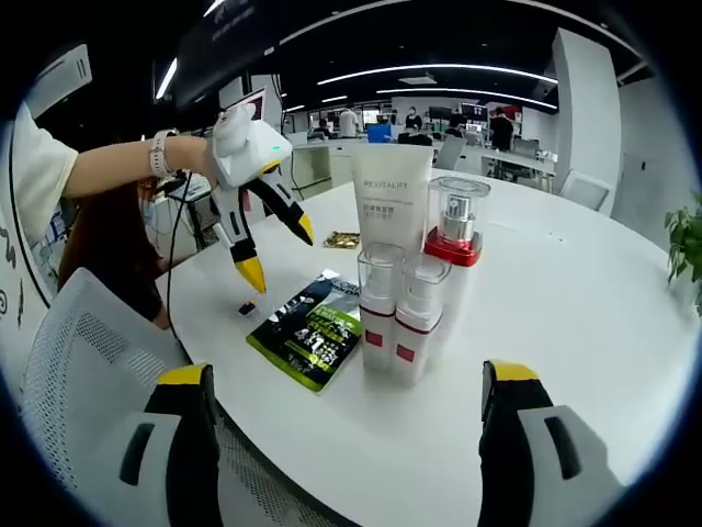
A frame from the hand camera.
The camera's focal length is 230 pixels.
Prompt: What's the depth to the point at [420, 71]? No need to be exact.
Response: 3.45 m

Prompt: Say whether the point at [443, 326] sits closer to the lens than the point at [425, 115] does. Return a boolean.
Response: True

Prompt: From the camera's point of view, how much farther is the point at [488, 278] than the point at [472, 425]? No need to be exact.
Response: 0.16 m

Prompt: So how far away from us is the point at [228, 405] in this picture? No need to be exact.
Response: 0.17 m

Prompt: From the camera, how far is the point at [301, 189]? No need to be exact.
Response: 3.39 m

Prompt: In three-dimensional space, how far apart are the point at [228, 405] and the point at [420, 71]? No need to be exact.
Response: 5.57 m

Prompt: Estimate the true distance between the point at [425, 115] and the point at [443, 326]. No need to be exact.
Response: 5.48 m

